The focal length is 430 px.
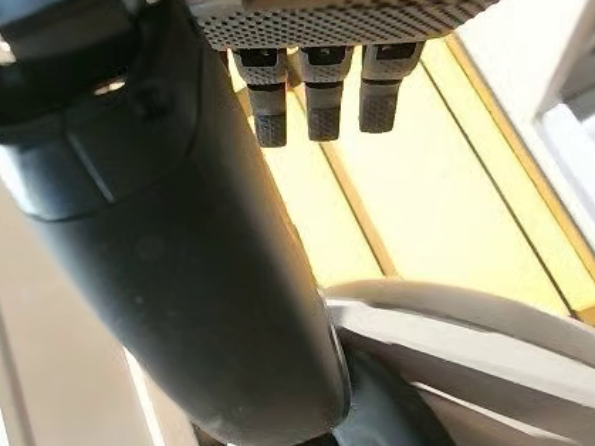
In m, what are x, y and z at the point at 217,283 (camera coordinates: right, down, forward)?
(-0.012, 0.009, 0.066)

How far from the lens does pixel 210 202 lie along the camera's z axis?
6.0 cm

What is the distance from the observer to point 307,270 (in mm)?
86

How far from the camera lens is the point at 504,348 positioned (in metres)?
0.144

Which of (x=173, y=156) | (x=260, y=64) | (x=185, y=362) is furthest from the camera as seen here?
(x=260, y=64)

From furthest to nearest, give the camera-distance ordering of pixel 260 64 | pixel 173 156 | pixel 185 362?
1. pixel 260 64
2. pixel 185 362
3. pixel 173 156

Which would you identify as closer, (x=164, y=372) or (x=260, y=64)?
(x=164, y=372)

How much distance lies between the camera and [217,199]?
0.060 meters

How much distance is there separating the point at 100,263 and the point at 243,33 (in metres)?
0.058

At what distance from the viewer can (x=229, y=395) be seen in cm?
8.5

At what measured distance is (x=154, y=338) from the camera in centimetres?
7.1

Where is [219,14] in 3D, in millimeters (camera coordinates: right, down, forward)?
(-15, -40, 81)

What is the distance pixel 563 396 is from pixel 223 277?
13.1 centimetres

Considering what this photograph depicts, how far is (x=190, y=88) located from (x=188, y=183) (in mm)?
12

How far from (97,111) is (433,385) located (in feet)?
0.484

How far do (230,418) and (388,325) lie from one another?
0.250 ft

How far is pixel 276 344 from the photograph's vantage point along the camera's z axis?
0.266ft

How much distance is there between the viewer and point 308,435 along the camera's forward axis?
0.351ft

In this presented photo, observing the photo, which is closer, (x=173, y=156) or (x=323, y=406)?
(x=173, y=156)

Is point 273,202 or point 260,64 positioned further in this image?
point 260,64

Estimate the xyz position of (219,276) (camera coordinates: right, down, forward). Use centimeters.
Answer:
(-1.2, 0.8, 6.6)

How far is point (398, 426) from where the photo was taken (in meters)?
0.147
